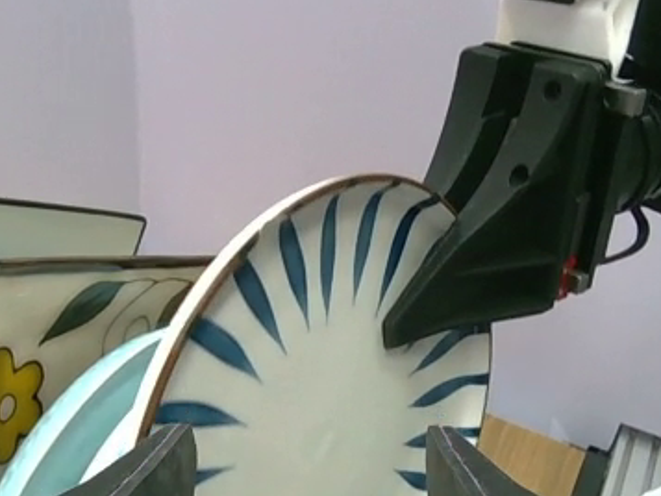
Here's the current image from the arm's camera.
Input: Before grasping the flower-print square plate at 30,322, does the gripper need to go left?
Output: Yep
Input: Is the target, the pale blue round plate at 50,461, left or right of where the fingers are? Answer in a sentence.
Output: Relative to my fingers, the pale blue round plate at 50,461 is on my left.
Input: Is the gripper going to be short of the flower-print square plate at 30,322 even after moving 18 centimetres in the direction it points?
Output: Nope
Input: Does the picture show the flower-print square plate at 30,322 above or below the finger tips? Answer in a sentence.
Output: The flower-print square plate at 30,322 appears above the finger tips in the picture.
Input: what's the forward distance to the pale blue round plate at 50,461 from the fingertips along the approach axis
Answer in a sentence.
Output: The approach-axis offset between the TCP and the pale blue round plate at 50,461 is 5.7 centimetres.
